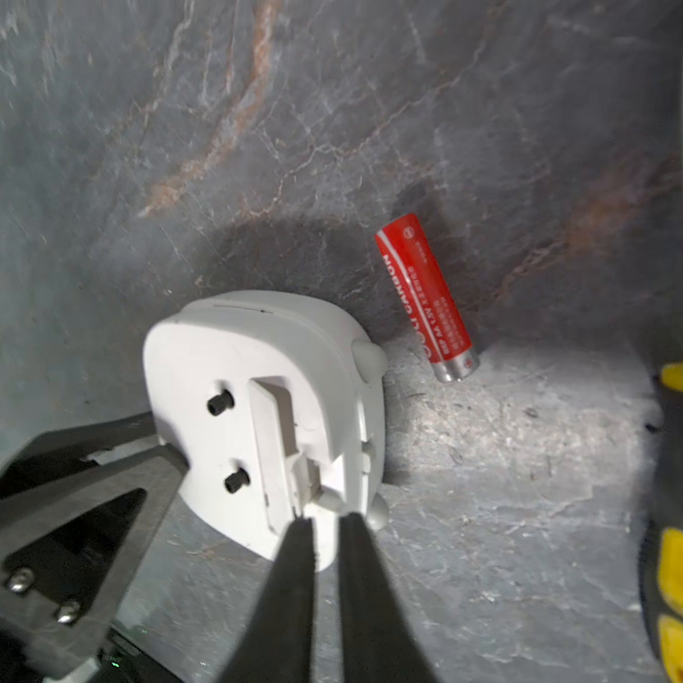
* **object width the red battery:** 1.3 cm
* **the red battery real-world length:** 4.7 cm
